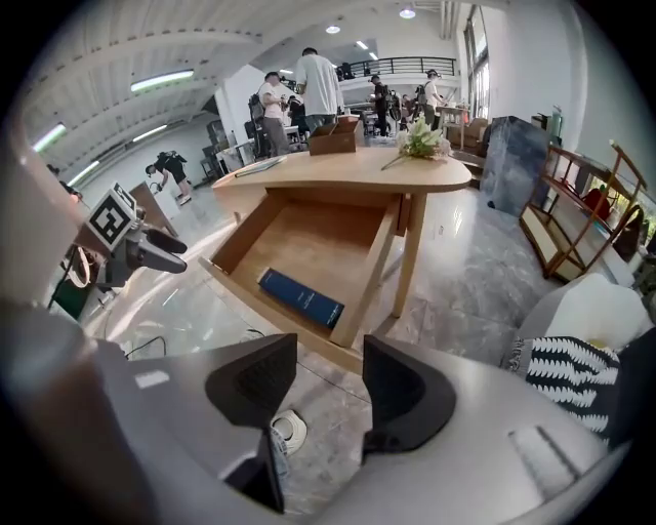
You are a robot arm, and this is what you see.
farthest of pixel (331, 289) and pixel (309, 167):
Pixel (309, 167)
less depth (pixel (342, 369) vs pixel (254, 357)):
Pixel (254, 357)
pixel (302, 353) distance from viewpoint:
17.6 inches
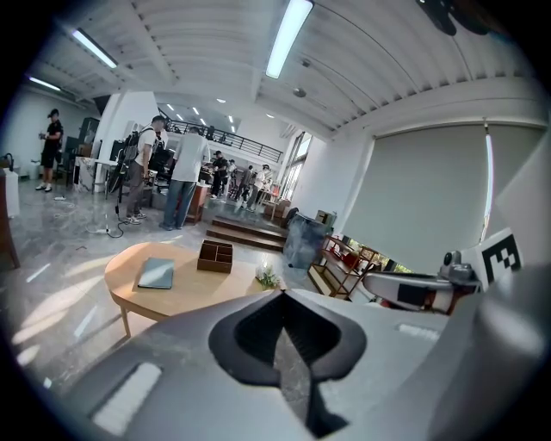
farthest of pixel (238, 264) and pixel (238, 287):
Pixel (238, 264)
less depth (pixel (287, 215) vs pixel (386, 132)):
Pixel (386, 132)
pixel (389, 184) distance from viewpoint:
53.6 inches
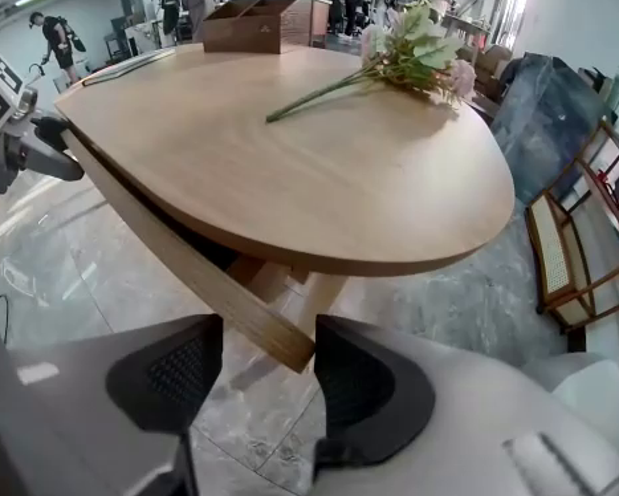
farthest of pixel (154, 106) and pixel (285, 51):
Pixel (285, 51)
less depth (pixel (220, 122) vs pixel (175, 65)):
Pixel (220, 122)
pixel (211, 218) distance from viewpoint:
2.8 inches
